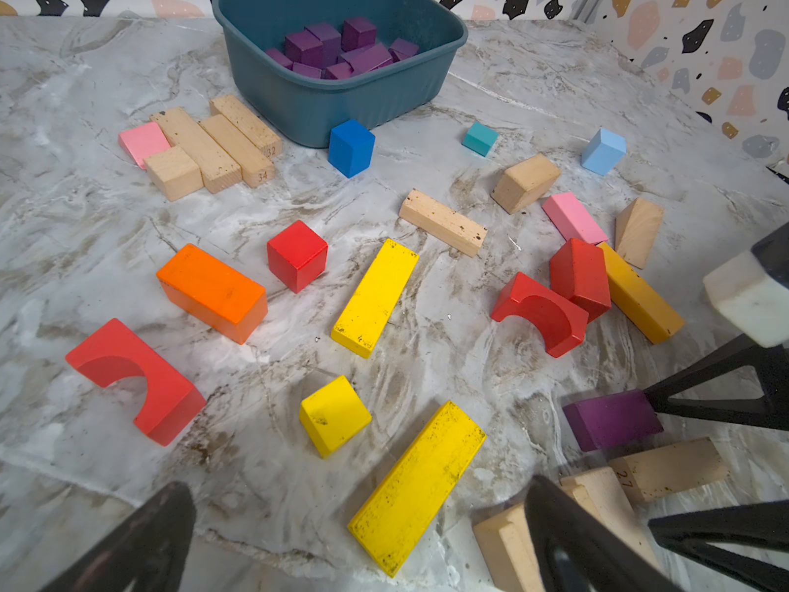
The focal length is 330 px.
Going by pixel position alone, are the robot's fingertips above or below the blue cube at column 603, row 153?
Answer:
below
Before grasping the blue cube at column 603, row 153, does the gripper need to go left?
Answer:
no
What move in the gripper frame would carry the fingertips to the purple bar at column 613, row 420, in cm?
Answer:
right: 17 centimetres, down: 7 centimetres, forward: 10 centimetres
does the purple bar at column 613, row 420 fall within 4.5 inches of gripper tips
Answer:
no
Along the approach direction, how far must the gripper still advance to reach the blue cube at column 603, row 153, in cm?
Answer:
34 centimetres
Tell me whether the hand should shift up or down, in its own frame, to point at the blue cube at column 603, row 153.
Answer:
up
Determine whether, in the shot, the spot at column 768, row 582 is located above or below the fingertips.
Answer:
below
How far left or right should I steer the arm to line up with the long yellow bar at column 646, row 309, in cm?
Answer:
right: 23 centimetres
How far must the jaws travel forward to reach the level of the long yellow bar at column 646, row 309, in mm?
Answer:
177 millimetres
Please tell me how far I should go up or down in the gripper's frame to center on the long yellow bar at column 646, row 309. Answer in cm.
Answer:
down: 4 centimetres
